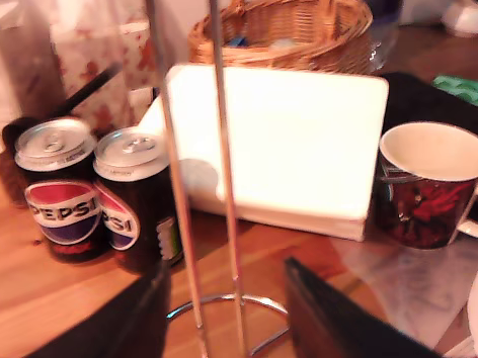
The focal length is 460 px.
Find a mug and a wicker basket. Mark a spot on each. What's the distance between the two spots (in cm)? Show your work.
Mug: at (433, 163), depth ≈ 39.6 cm
Wicker basket: at (328, 26), depth ≈ 45.3 cm
Offset across the image ≈ 15.6 cm
Depth offset = 45.3 - 39.6 = 5.7 cm
Distance = √(offset across the image² + depth offset²) = √(15.6² + 5.7²) = 16.6 cm
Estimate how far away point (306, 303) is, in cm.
10.5
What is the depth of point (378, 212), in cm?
40.3
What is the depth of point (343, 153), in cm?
37.5
